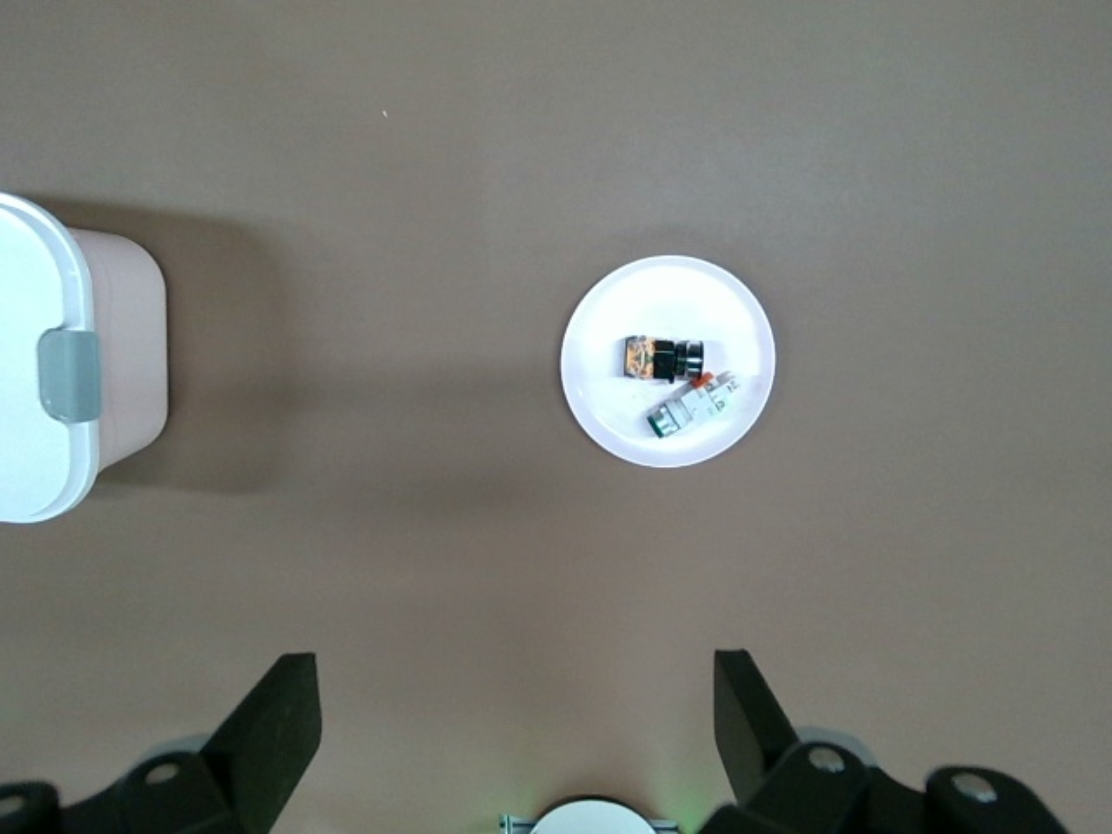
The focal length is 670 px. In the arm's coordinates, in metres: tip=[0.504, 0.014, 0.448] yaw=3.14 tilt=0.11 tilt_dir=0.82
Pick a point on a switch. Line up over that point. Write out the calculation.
Switch: pixel (669, 358)
Where the gripper would land: (581, 388)
Gap right in the picture: about 0.076 m
Gap up in the picture: about 0.027 m
Picture right, in the arm's axes = (cos(yaw), sin(yaw)) = (cos(3.14), sin(3.14)) = (-1.000, 0.002)
Picture up, in the arm's axes = (-sin(yaw), cos(yaw)) = (-0.002, -1.000)
Move = gap right * picture right + gap up * picture up = 0.076 * (-1.000, 0.002) + 0.027 * (-0.002, -1.000) = (-0.076, -0.027) m
New position = tip + move = (0.504, 0.014) + (-0.076, -0.027) = (0.428, -0.013) m
Distance to move = sqrt((-0.076)^2 + (-0.027)^2) = 0.081 m
Lined up before the move (within 0.02 m)? 0.081 >= 0.02, so no
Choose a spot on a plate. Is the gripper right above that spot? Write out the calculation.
Plate: pixel (612, 409)
Where the gripper would land: (581, 388)
Gap right in the picture: about 0.028 m
Gap up in the picture: about -0.020 m
Picture right, in the arm's axes = (cos(yaw), sin(yaw)) = (cos(3.14), sin(3.14)) = (-1.000, 0.002)
Picture up, in the arm's axes = (-sin(yaw), cos(yaw)) = (-0.002, -1.000)
Move = gap right * picture right + gap up * picture up = 0.028 * (-1.000, 0.002) + (-0.020) * (-0.002, -1.000) = (-0.028, 0.020) m
New position = tip + move = (0.504, 0.014) + (-0.028, 0.020) = (0.476, 0.034) m
Distance to move = sqrt((-0.028)^2 + 0.020^2) = 0.034 m
Lined up (within 0.02 m)? 0.034 >= 0.02, so no
